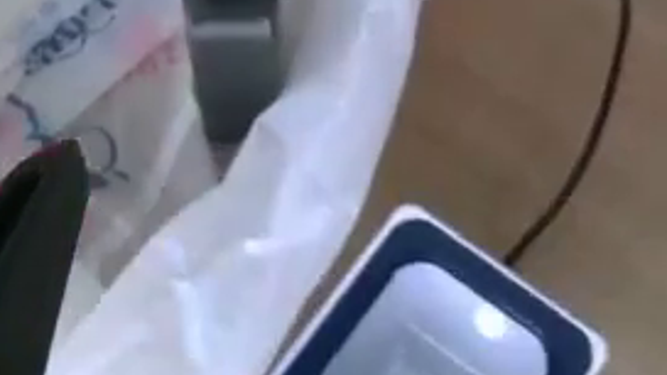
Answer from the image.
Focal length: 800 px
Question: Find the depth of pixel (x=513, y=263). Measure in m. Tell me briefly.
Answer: Measured from the camera, pixel (x=513, y=263) is 0.367 m away.

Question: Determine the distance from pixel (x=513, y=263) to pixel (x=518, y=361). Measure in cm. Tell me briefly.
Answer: Going straight from pixel (x=513, y=263) to pixel (x=518, y=361) covers 8.6 cm.

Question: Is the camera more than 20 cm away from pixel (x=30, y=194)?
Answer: No.

